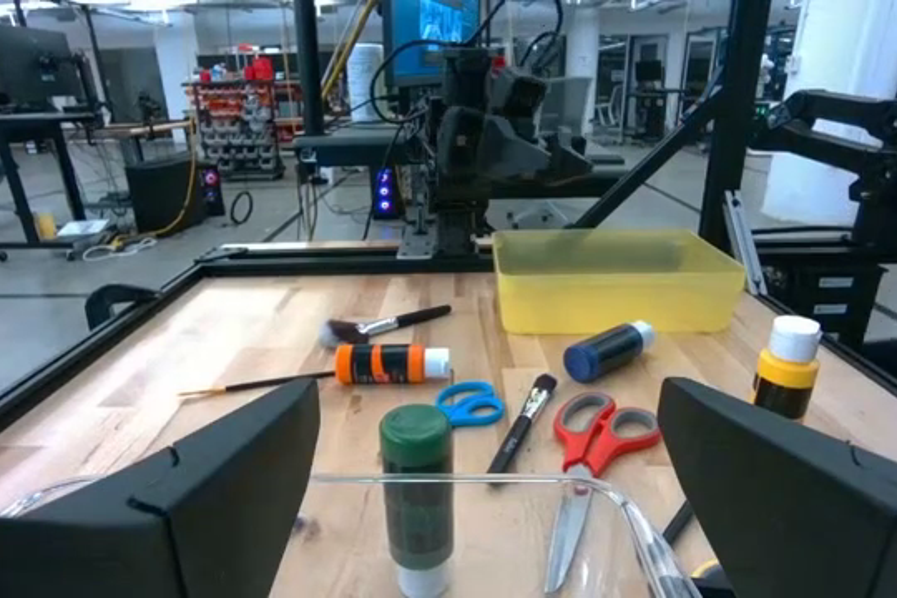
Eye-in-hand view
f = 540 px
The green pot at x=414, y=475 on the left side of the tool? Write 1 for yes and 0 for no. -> 1
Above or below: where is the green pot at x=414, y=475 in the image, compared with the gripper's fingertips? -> In the image, the green pot at x=414, y=475 is below the gripper's fingertips.
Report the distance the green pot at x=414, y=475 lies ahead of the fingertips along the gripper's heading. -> Close to 10.6 cm.
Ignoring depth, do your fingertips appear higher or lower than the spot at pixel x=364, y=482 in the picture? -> In the picture, the fingertips appear higher than the spot at pixel x=364, y=482.
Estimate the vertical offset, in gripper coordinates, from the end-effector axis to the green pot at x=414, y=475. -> Go 10.1 cm down.
